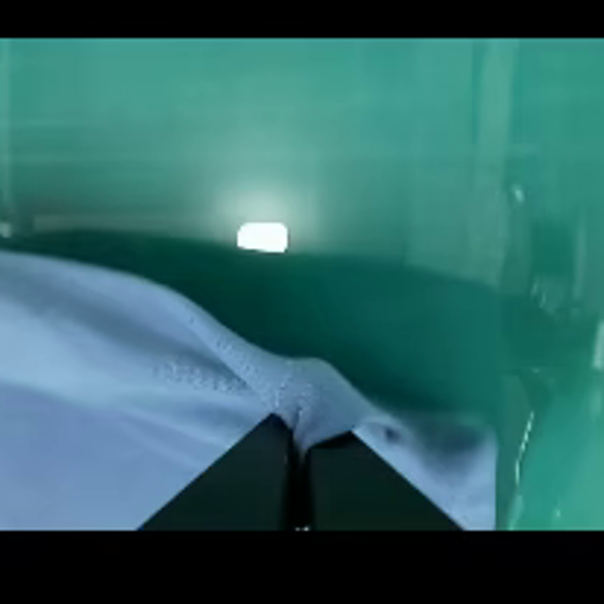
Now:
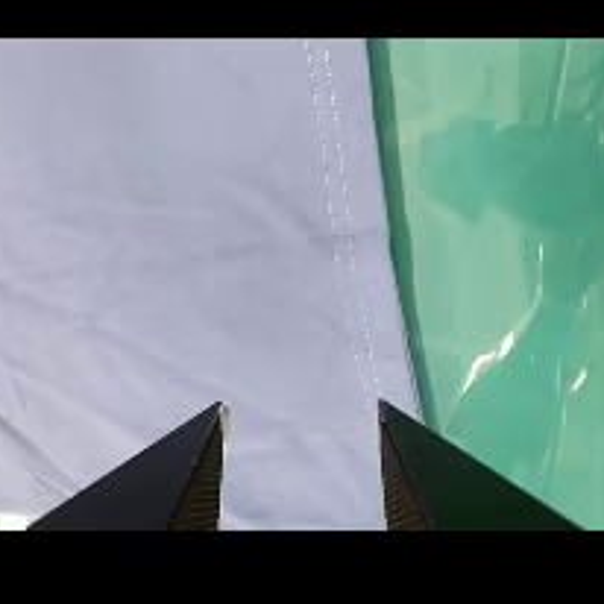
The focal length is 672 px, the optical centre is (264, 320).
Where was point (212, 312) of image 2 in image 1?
out of view
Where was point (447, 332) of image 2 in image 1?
out of view
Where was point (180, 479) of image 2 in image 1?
on the gripper
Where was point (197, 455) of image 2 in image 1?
on the gripper
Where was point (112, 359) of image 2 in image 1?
out of view
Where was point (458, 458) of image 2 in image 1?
on the gripper
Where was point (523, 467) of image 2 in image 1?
out of view
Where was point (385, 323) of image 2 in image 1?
out of view
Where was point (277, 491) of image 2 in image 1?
out of view
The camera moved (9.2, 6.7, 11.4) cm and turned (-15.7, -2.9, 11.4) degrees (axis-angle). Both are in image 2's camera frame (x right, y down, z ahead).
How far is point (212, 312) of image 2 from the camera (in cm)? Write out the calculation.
Match in image 1: out of view, so can't triangulate
Depth ≈ 30.6 cm
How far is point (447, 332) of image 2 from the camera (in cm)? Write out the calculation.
Match in image 1: out of view, so can't triangulate
Depth ≈ 27.2 cm
